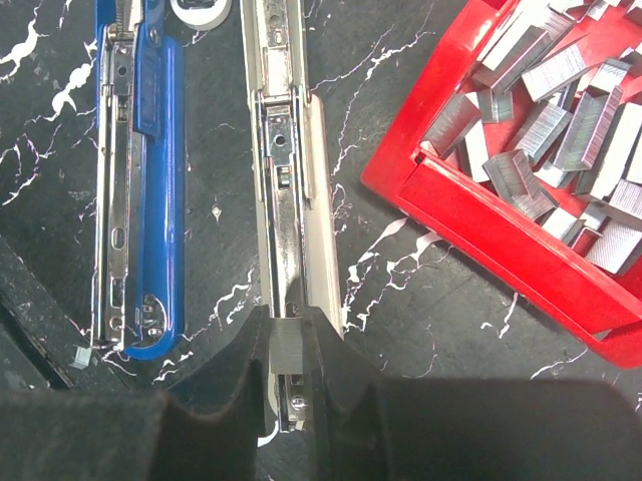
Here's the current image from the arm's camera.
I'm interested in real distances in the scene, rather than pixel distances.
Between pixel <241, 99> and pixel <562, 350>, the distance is 0.18 m.
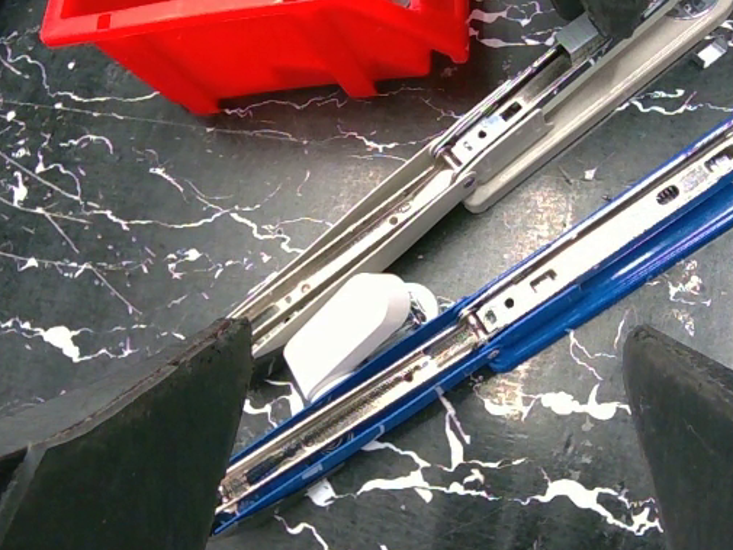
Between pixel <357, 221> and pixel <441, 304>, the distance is 0.05 m.
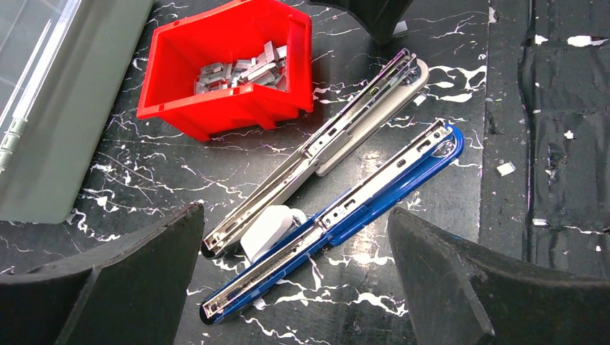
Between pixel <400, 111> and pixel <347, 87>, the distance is 0.07 m.
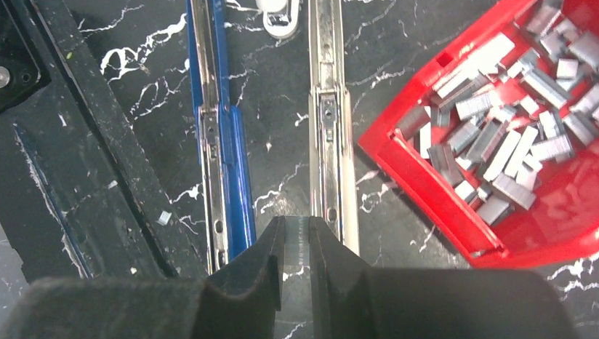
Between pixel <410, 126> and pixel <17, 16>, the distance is 0.37 m.
